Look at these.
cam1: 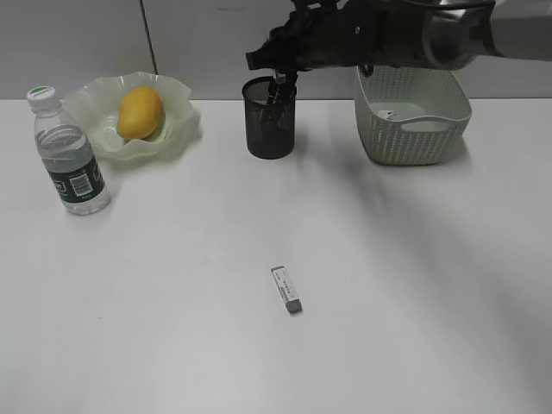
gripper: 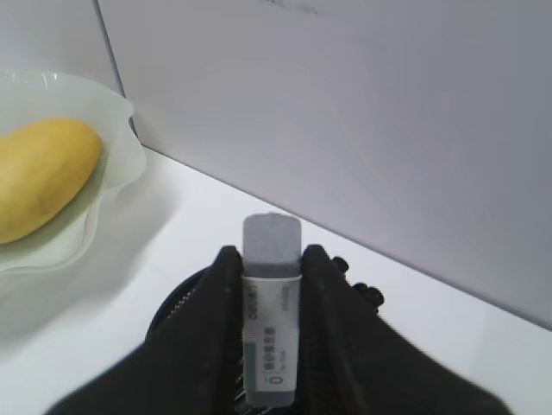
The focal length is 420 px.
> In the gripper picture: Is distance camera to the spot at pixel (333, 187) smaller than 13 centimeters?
no
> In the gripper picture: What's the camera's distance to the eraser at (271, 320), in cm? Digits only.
11.4
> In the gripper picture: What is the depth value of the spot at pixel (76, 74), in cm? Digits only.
36.7
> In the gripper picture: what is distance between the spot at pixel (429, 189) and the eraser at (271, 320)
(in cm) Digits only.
16.9
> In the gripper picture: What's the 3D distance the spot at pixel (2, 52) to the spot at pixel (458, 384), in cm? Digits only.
48.0
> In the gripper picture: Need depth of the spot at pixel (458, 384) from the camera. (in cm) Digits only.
6.1
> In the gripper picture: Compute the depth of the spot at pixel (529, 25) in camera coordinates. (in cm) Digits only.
16.8
